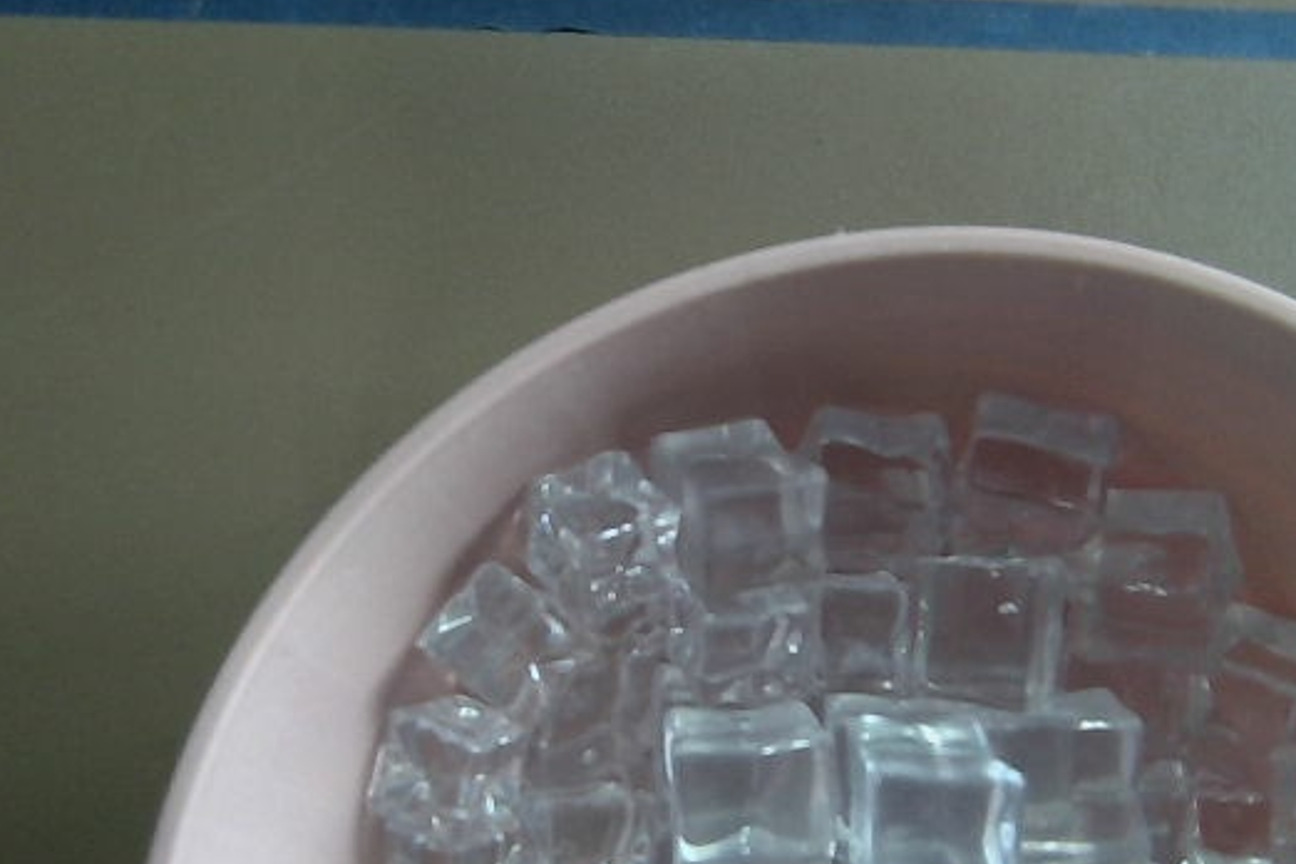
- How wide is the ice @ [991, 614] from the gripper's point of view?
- The ice @ [991, 614]: about 2.4 centimeters.
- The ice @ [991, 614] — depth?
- Somewhere near 18.6 centimeters.
